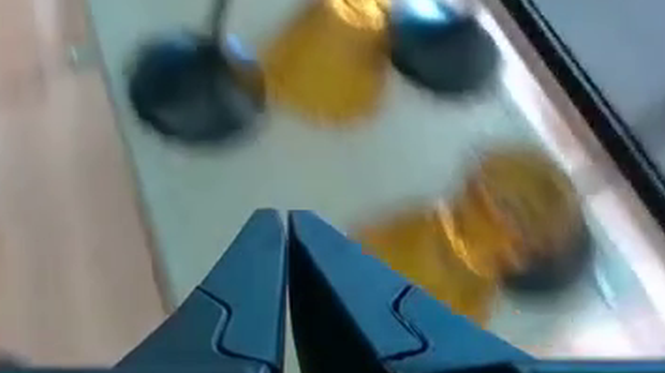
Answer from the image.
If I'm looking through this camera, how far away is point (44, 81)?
419 millimetres
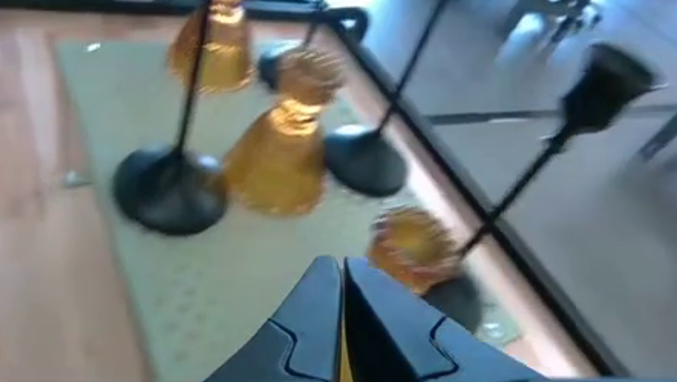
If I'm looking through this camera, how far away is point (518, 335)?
317 millimetres
